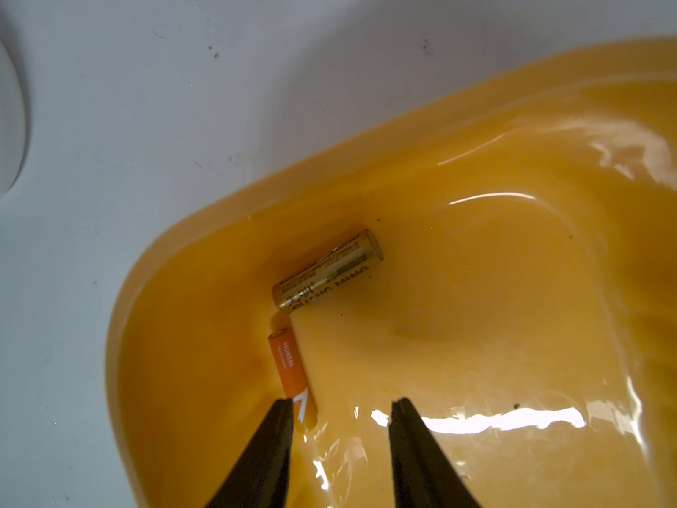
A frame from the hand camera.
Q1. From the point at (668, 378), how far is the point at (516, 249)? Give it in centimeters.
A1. About 6.3 cm.

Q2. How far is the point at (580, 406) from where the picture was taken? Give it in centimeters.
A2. I'd estimate 10.5 cm.

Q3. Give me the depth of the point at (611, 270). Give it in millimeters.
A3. I'd say 96 mm.

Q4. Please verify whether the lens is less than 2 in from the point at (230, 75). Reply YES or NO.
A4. NO

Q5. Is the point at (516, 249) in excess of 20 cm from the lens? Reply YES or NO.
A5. NO

